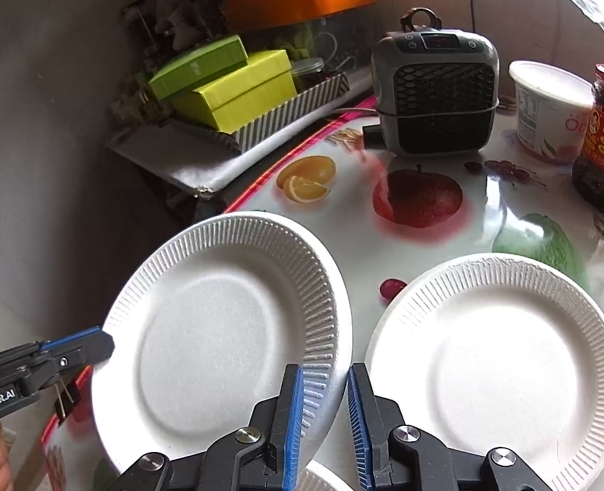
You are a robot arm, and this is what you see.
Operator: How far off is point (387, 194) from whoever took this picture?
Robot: 0.285 meters.
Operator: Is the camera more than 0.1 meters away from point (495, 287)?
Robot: Yes.
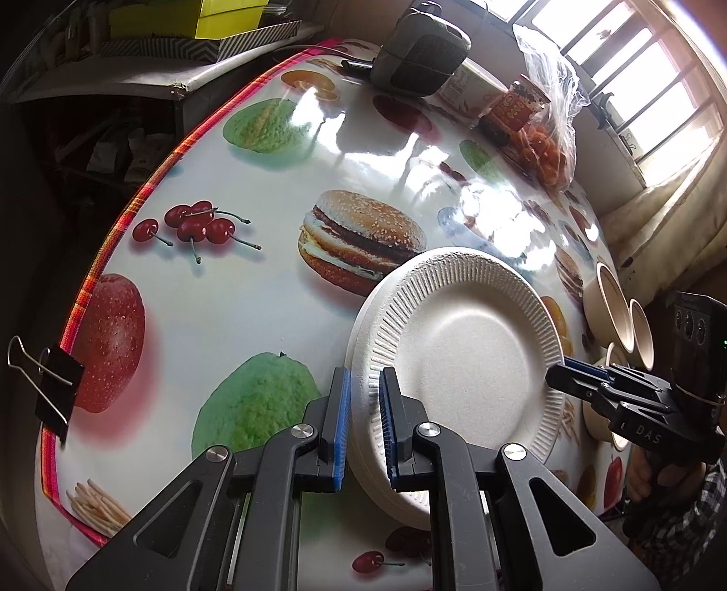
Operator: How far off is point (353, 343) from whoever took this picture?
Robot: 0.135 meters.
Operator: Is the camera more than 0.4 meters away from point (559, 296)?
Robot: No.
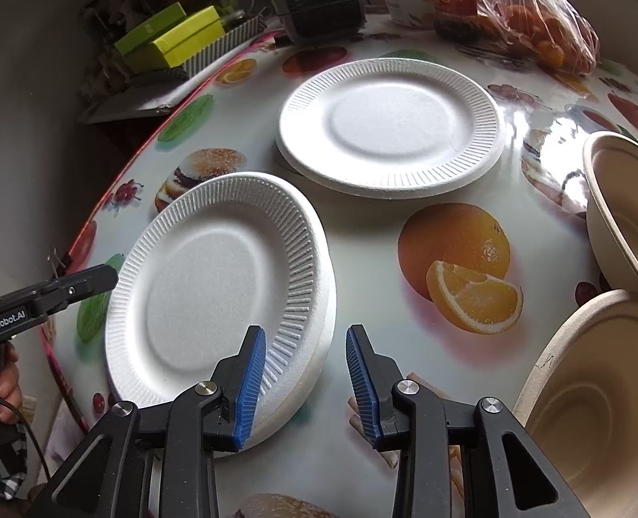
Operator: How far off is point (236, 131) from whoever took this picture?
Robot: 0.251 meters.
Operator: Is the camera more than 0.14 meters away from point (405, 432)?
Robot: No.
